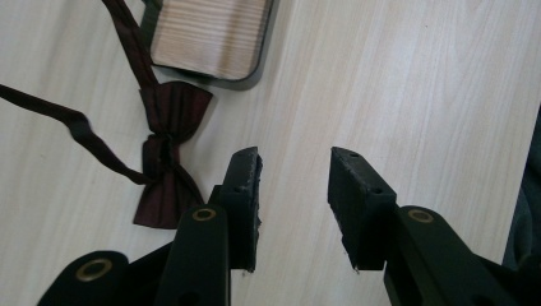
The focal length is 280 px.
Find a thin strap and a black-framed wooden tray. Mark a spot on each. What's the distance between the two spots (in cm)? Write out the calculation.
Thin strap: at (77, 128), depth ≈ 13.6 cm
Black-framed wooden tray: at (211, 38), depth ≈ 23.1 cm
Offset in the image plane ≈ 9.5 cm
Depth offset = 23.1 - 13.6 = 9.5 cm
Straight-line distance = √(offset in the image plane² + depth offset²) = √(9.5² + 9.5²) = 13.4 cm
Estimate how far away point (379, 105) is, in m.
0.23
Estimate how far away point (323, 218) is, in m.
0.23
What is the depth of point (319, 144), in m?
0.23
